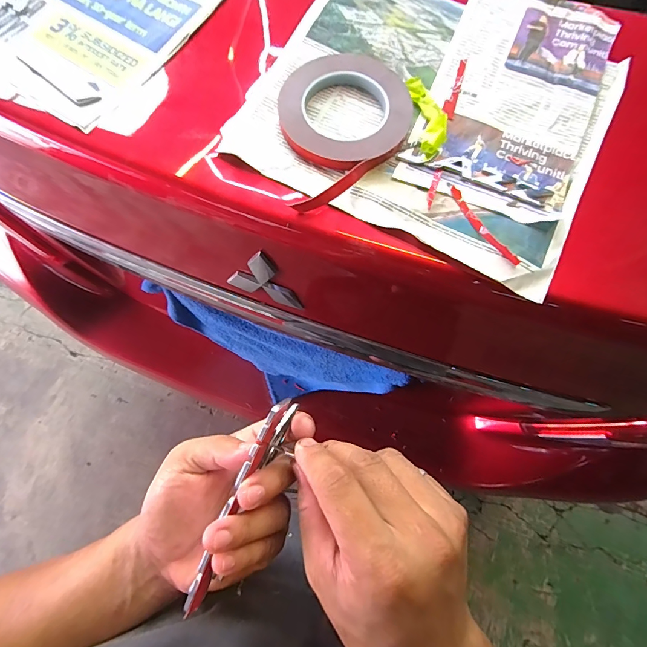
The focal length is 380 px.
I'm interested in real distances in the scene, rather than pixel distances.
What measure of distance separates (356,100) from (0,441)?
1.645 meters

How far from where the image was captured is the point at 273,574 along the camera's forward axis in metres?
0.286

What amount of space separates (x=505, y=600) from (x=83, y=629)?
1366mm

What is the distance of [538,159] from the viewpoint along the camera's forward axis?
356 mm

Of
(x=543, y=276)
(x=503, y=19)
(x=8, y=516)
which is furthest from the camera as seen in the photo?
(x=8, y=516)

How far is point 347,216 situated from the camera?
328 millimetres

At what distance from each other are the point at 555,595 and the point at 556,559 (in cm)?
10.5

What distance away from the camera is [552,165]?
1.164ft

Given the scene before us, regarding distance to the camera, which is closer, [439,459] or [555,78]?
[555,78]

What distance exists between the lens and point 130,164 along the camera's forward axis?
0.350 m

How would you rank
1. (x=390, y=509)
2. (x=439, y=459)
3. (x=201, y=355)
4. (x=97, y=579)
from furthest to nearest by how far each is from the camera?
(x=201, y=355) → (x=439, y=459) → (x=97, y=579) → (x=390, y=509)

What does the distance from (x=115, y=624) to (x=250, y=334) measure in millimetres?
400

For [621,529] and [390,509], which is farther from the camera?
[621,529]

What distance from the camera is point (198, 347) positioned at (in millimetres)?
862

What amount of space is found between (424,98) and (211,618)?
46.9 centimetres

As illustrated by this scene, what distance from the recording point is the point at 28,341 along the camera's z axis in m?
1.450

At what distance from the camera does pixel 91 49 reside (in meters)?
0.385

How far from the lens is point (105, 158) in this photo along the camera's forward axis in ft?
1.149

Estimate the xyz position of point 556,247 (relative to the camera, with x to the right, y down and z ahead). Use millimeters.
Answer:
(203, -66, 326)

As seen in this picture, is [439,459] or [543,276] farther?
[439,459]

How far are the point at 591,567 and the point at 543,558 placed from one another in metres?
0.182

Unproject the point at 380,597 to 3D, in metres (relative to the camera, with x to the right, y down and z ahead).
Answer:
(0.025, 0.123, 0.169)

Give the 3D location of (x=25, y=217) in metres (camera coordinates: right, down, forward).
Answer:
(-0.493, -0.176, 0.621)
